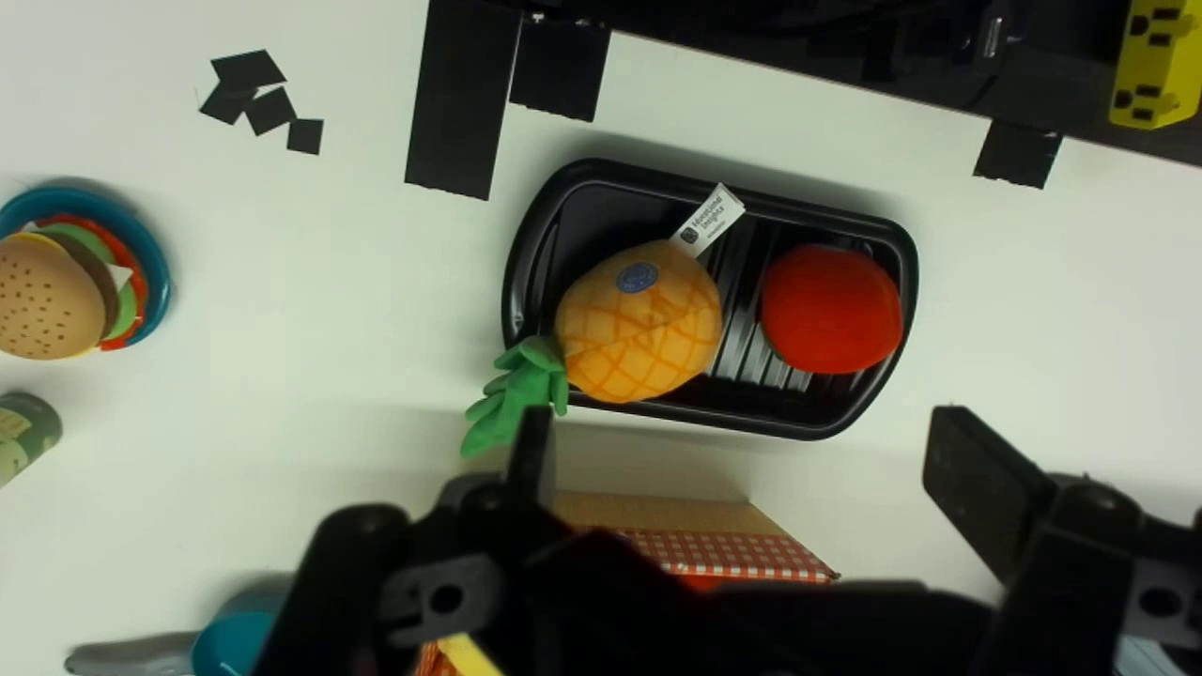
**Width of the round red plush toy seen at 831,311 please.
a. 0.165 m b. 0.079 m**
b

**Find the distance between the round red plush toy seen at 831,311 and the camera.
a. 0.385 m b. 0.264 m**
a

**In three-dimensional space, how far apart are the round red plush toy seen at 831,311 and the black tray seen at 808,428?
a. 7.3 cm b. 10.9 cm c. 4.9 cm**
b

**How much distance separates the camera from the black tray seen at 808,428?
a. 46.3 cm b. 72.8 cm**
a

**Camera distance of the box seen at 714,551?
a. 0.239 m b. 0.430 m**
b

